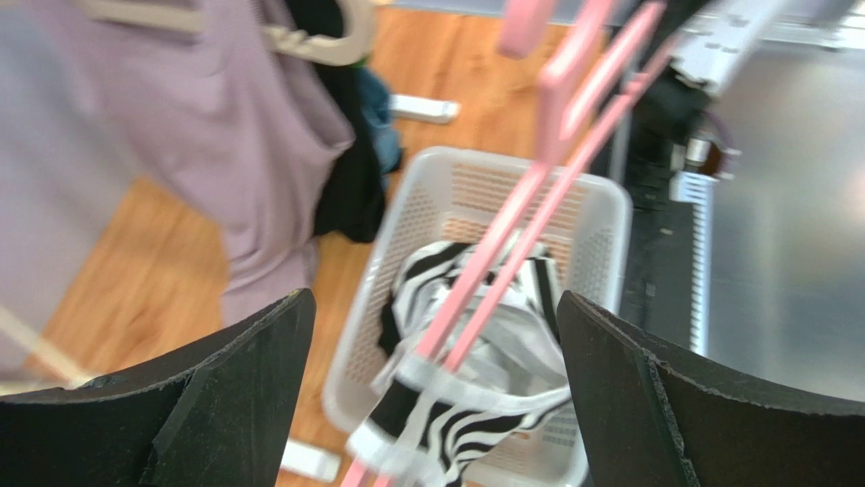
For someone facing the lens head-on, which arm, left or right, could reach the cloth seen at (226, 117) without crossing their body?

right

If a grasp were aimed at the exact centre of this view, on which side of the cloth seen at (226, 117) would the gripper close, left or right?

right

